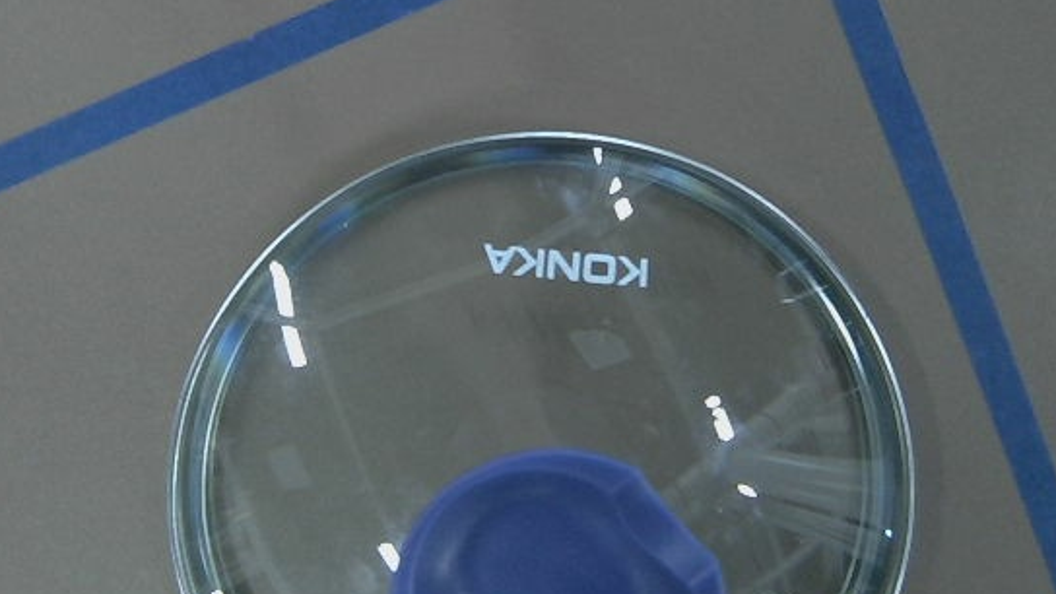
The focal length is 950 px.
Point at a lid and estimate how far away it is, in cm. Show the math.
Position in the image: (540, 395)
Edges: (185, 393), (897, 393)
Size in the image = 897 - 185 = 712 px
Real size ≈ 17.3 cm
Depth = focal length × real size / size in the image = 950 × 17.3 / 712 = 23.1 cm
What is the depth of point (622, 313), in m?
0.231
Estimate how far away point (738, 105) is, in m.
0.223
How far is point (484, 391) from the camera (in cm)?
23.3
